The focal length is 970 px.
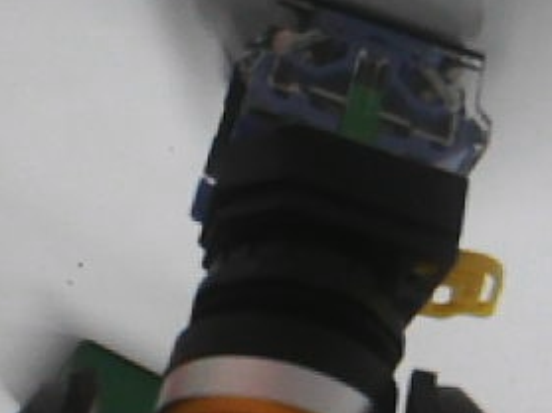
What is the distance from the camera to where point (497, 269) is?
14.5cm

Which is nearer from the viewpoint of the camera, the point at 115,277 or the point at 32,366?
the point at 115,277

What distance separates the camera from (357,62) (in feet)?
0.426

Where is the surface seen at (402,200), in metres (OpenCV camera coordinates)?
(0.015, -0.001, 0.118)

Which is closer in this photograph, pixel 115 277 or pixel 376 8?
pixel 376 8

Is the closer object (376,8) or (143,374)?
(376,8)

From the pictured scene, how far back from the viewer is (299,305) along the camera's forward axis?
4.40 inches

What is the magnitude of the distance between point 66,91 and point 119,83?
12mm

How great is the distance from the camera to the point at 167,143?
0.582ft

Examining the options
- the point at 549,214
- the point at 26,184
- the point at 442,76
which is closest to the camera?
the point at 442,76

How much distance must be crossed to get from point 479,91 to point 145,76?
57 millimetres

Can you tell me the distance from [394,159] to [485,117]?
3.4 cm

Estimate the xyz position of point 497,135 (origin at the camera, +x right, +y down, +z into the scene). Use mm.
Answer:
(35, -11, 156)

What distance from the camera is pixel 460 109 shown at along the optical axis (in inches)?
5.13

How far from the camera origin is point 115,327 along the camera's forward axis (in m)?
0.222

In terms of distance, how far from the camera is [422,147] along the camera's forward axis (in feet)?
0.408

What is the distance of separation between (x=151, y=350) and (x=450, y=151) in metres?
0.118

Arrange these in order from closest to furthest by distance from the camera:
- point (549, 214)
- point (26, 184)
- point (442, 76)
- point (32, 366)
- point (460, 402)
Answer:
point (460, 402) → point (442, 76) → point (549, 214) → point (26, 184) → point (32, 366)

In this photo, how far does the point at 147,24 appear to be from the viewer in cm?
16.0

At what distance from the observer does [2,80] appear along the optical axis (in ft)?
0.584

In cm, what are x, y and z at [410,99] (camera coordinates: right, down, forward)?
(1.8, -1.4, 12.8)

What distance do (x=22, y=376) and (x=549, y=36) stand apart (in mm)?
164

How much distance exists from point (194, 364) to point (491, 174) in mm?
73
